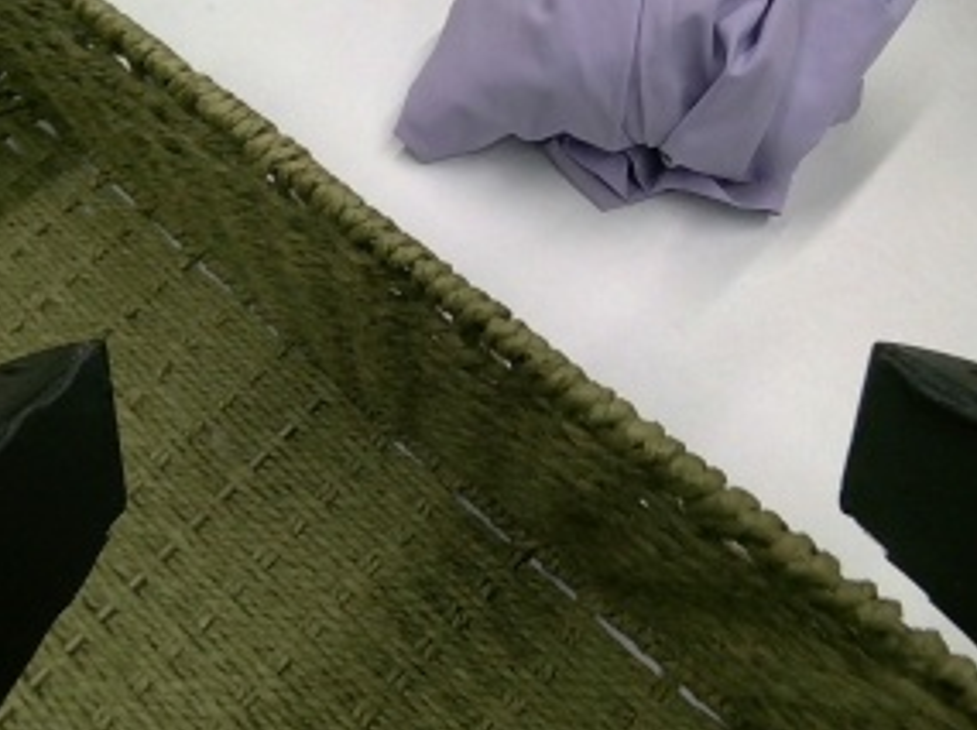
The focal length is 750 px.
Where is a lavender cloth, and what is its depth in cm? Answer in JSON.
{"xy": [670, 56], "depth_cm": 22.6}
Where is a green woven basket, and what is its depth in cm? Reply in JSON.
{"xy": [437, 570], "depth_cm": 22.2}
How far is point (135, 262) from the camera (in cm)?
27.1
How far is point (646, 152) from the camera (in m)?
0.27
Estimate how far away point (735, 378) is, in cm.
24.6
